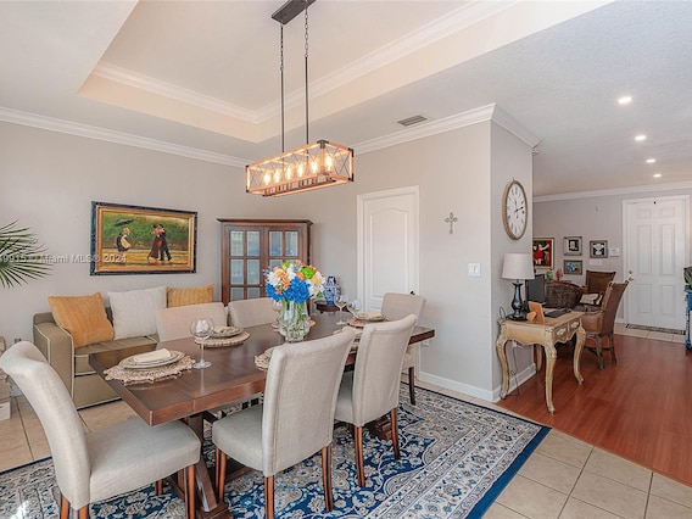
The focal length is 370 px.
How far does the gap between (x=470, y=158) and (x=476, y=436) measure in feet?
7.73

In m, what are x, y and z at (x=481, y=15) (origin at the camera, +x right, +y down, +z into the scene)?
(0.88, -1.58, 2.36)

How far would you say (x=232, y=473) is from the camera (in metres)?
2.13

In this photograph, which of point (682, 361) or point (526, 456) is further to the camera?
point (682, 361)

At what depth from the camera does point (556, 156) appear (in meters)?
4.74

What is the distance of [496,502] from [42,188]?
4.53m

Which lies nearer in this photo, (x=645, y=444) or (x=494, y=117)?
(x=645, y=444)

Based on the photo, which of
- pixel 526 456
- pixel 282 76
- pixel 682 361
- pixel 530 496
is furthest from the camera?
pixel 682 361

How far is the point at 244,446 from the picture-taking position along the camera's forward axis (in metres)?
1.76

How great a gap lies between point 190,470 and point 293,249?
3255 millimetres

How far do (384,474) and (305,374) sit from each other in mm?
1040

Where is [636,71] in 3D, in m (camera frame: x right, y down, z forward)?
(2.08, -1.34, 2.56)

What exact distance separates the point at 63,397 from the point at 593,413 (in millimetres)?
3624

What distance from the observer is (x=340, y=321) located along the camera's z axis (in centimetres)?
310

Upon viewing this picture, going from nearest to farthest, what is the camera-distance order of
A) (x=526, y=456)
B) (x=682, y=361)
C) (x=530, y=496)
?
(x=530, y=496) → (x=526, y=456) → (x=682, y=361)

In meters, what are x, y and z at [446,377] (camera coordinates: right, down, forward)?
(1.00, 1.17, 3.64)

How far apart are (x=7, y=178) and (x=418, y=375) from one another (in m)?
4.32

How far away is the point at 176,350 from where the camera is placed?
2.27 m

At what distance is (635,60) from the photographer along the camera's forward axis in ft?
7.91

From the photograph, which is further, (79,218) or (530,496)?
(79,218)

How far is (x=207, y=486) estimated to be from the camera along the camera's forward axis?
1879mm

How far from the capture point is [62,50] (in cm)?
248

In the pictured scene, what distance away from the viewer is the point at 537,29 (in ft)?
6.97
